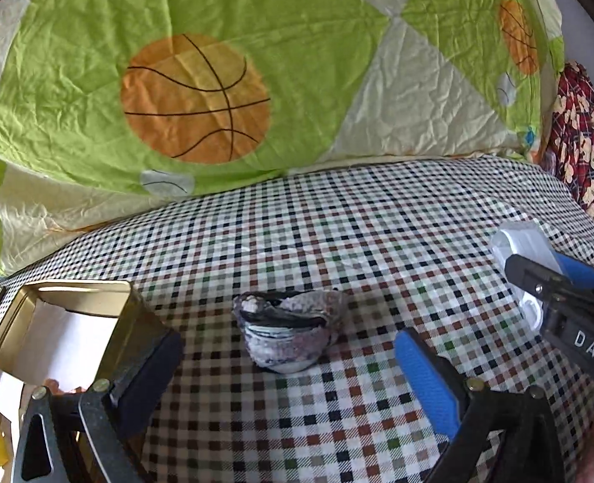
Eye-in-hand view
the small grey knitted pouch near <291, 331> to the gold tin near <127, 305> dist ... 9.8 cm
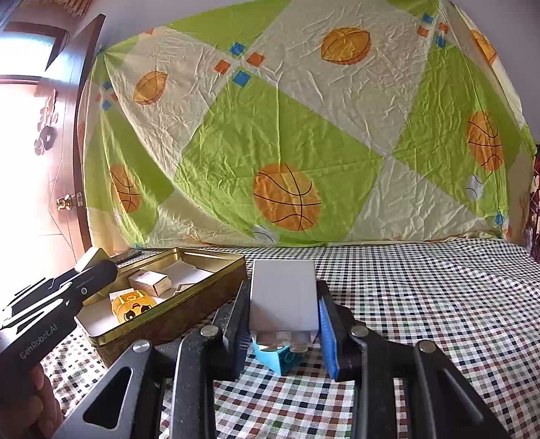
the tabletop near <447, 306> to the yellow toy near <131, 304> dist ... 41.5 cm
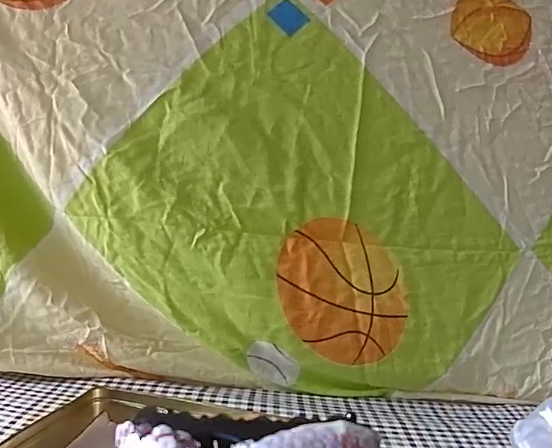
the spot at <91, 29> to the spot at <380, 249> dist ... 40.9 cm
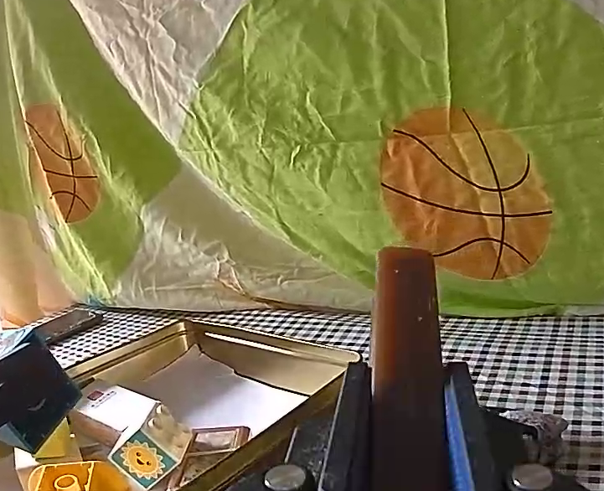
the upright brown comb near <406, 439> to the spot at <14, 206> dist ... 79.6 cm
